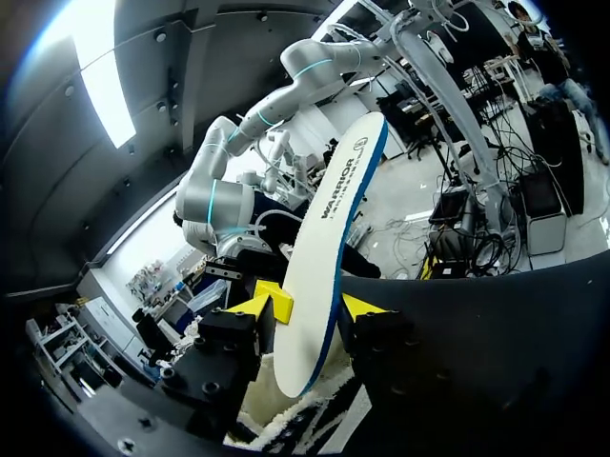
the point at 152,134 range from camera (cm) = 265
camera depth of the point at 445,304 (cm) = 16
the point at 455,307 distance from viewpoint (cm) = 15
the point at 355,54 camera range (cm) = 48
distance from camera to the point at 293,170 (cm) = 186
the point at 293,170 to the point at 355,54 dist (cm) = 141
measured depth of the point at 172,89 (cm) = 210
